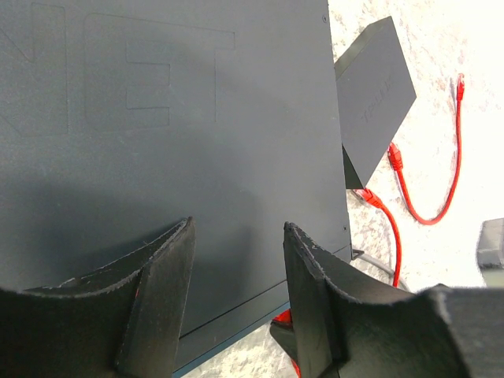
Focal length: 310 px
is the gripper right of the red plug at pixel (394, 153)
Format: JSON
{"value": false}
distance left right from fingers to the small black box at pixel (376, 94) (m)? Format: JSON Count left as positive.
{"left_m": -0.127}
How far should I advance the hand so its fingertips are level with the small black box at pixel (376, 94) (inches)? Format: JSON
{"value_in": 7.3}
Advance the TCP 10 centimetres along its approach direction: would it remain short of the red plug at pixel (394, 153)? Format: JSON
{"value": true}
